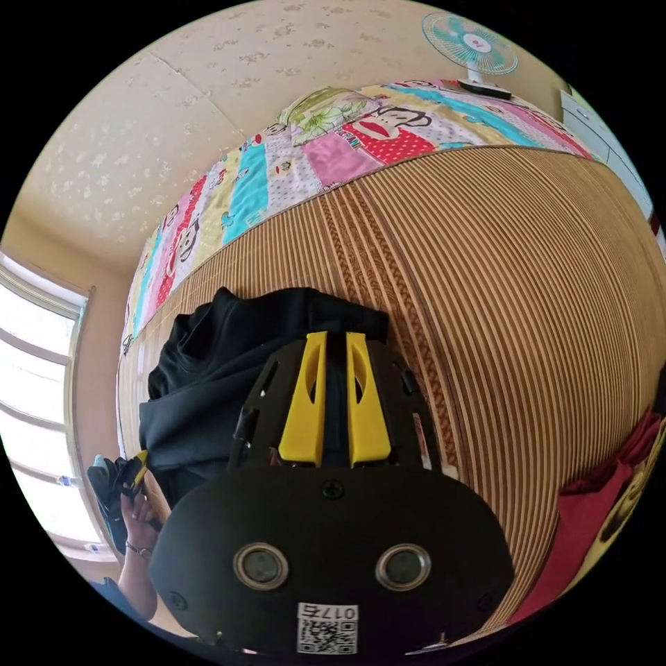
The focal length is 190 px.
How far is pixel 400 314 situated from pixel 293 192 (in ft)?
1.179

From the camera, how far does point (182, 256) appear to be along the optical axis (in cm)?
48.6

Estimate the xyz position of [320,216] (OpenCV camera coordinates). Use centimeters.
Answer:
(-2.4, -20.7, 28.7)

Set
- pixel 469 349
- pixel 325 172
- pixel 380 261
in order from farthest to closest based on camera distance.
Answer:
pixel 325 172
pixel 380 261
pixel 469 349

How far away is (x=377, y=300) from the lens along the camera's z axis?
218 mm

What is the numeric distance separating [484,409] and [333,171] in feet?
1.582

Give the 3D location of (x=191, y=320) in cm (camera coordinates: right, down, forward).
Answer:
(-28.6, -3.8, 32.6)

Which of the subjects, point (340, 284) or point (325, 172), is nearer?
point (340, 284)

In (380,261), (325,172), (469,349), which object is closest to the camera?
(469,349)

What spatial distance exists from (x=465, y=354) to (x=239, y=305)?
0.920 ft

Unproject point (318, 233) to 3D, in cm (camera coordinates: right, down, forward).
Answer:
(-2.5, -16.7, 27.8)

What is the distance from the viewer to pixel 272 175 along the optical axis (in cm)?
41.2

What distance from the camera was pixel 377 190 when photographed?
0.842ft

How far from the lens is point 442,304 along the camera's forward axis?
7.40 inches

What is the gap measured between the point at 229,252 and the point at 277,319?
253mm

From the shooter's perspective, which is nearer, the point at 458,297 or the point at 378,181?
the point at 458,297

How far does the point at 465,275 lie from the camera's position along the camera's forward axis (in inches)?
7.20

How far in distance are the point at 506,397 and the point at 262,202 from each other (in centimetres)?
56.5

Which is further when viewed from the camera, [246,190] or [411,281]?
[246,190]

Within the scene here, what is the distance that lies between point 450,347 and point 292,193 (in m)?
0.418

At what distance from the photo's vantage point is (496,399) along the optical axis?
0.147 meters

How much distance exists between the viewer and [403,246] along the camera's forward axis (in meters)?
0.220

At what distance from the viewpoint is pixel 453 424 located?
159mm
